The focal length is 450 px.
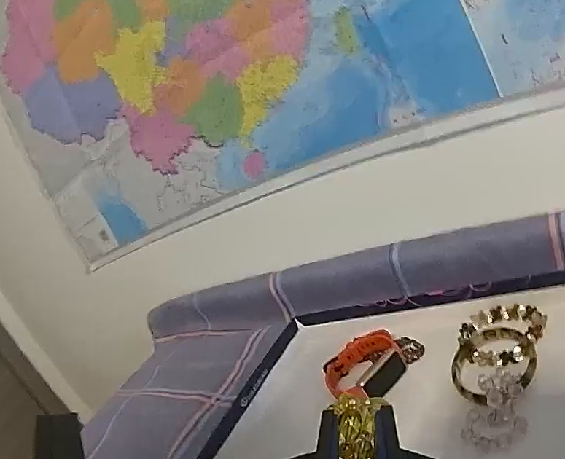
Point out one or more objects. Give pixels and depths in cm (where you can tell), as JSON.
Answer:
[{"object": "map", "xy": [277, 27], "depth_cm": 41.3}, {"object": "gold chain necklace", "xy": [358, 451]}]

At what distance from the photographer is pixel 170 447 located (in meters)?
0.397

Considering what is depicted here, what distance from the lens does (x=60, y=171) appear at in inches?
29.09

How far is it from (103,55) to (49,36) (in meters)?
0.144

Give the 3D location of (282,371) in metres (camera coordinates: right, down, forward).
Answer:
(-0.002, 0.134, 0.411)

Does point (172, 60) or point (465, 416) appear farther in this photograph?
point (172, 60)

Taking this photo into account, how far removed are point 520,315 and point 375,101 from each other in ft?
0.757

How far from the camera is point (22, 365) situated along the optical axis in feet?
4.287

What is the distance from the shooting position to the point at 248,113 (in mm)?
481

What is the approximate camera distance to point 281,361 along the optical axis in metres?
0.418

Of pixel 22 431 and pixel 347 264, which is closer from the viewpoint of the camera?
pixel 347 264

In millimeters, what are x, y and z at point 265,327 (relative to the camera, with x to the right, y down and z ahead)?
(-21, 116, 525)

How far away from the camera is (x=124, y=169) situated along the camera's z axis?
64.0cm

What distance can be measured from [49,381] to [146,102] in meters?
1.230

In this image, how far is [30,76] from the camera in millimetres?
659

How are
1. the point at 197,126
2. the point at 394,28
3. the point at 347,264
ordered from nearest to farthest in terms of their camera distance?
1. the point at 394,28
2. the point at 347,264
3. the point at 197,126

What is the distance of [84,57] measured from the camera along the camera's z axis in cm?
57.0

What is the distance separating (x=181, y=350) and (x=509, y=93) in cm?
50.6
